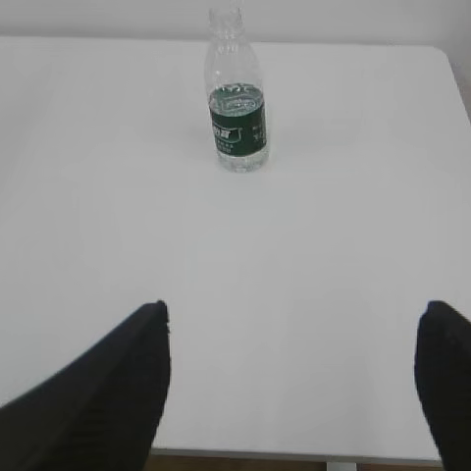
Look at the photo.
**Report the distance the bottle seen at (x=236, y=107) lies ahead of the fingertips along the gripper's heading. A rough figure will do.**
Measured along the approach axis, the fingertips are short of the bottle seen at (x=236, y=107) by 0.38 m.

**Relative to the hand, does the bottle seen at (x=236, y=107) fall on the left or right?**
For alignment with the bottle seen at (x=236, y=107), the direction of travel is left.

